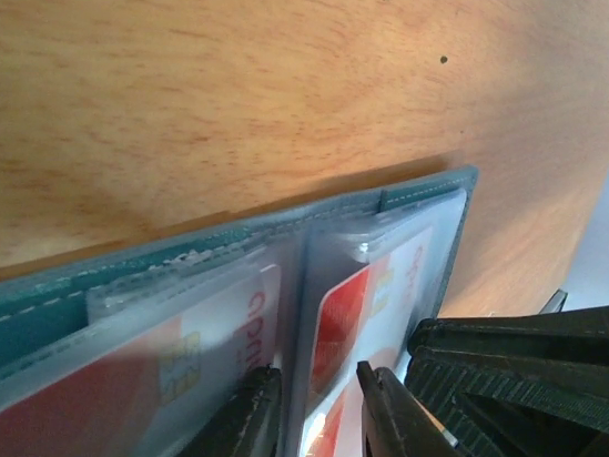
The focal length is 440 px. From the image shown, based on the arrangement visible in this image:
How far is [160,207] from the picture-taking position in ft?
0.225

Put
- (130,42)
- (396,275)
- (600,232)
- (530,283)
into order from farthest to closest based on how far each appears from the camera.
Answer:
(600,232)
(530,283)
(396,275)
(130,42)

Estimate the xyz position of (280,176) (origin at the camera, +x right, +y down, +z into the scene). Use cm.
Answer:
(-0.5, -1.0, 8.6)

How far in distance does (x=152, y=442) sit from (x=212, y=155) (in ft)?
0.158

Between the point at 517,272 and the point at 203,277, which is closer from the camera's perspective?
the point at 203,277

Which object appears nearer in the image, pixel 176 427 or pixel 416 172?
pixel 176 427

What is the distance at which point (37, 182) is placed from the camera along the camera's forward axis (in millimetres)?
54

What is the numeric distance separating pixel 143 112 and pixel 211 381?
0.157ft

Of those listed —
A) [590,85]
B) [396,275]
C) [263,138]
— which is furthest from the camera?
[590,85]

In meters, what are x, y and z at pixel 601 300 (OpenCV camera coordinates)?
(0.419, 0.101, 0.590)

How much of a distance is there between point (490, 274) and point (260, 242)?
7.73 inches

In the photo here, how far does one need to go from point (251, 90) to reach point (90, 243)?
35 millimetres

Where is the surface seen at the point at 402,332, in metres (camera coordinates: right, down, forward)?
(0.030, 0.032, 0.131)

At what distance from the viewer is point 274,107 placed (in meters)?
0.079

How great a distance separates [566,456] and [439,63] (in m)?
0.129

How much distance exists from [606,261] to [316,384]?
620mm

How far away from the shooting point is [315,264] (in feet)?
0.314

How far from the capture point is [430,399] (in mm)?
131

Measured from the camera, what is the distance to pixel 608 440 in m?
0.119

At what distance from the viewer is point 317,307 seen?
0.310ft

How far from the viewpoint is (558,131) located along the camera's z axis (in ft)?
0.813

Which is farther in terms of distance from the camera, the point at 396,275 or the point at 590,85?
the point at 590,85

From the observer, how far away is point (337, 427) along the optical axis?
115 millimetres
